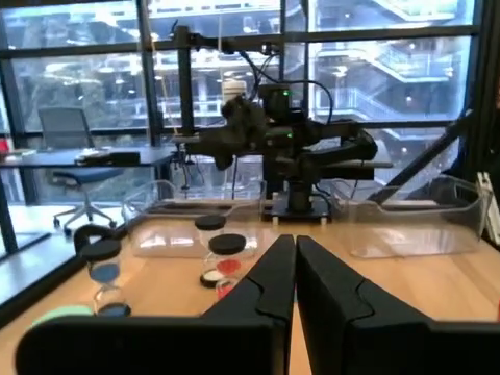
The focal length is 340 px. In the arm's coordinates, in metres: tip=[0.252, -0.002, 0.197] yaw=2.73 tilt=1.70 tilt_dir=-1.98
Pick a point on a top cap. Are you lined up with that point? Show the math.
Top cap: pixel (209, 223)
Spot straight below the gripper: below the picture
Offset right in the picture ≈ -0.085 m
Offset up in the picture ≈ 0.357 m
Picture right, in the arm's axes = (cos(yaw), sin(yaw)) = (cos(2.73), sin(2.73)) = (-0.916, 0.400)
Picture up, in the arm's axes = (-sin(yaw), cos(yaw)) = (-0.400, -0.916)
Move = offset right × picture right + offset up × picture up = -0.085 × (-0.916, 0.400) + 0.357 × (-0.400, -0.916) = (-0.065, -0.361) m
Goal = tip + move = (0.252, -0.002) + (-0.065, -0.361) = (0.187, -0.363) m
Distance to move = √((-0.065)² + (-0.361)²) = 0.367 m
Lined up (within 0.02 m)? 0.367 ≥ 0.02, so no
